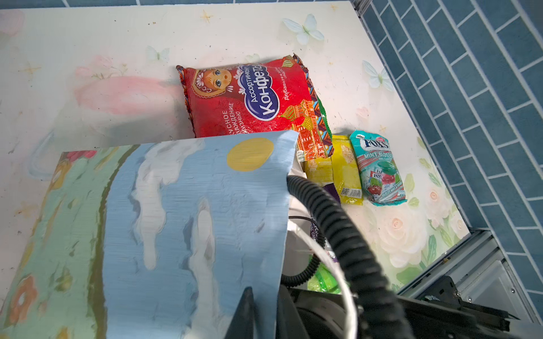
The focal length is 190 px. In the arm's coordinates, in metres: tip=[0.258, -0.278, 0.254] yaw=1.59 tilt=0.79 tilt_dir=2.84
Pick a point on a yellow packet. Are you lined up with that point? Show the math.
Yellow packet: pixel (348, 184)
Where the gripper would land if lowered straight down: (265, 289)
Offset right in the picture ~ 0.238 m
Offset up in the picture ~ 0.120 m
Picture right, in the arm's axes = (cos(yaw), sin(yaw)) = (cos(1.59), sin(1.59)) = (-0.019, 1.000)
Picture up, in the arm's axes = (-sin(yaw), cos(yaw)) = (-1.000, -0.019)
Move = offset right * picture right + offset up * picture up = 0.238 * (-0.019, 1.000) + 0.120 * (-1.000, -0.019) = (-0.125, 0.236) m
New position = tip + move = (0.258, -0.278) + (-0.125, 0.236) = (0.133, -0.042) m
Distance to move = sqrt((-0.125)**2 + 0.236**2) = 0.267 m
Lined up (within 0.02 m)? 0.267 >= 0.02, so no
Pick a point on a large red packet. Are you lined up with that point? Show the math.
Large red packet: pixel (251, 98)
Where the gripper would land if lowered straight down: (265, 289)
Offset right in the picture ~ 0.027 m, after correcting for the viewing angle (in raw pixels, the point is left of the landing spot)
Offset up in the picture ~ 0.228 m
Picture right, in the arm's axes = (cos(yaw), sin(yaw)) = (cos(1.59), sin(1.59)) = (-0.019, 1.000)
Picture up, in the arm's axes = (-sin(yaw), cos(yaw)) = (-1.000, -0.019)
Move = offset right * picture right + offset up * picture up = 0.027 * (-0.019, 1.000) + 0.228 * (-1.000, -0.019) = (-0.229, 0.023) m
New position = tip + move = (0.258, -0.278) + (-0.229, 0.023) = (0.029, -0.255) m
Distance to move = sqrt((-0.229)**2 + 0.023**2) = 0.230 m
Lined up (within 0.02 m)? 0.230 >= 0.02, so no
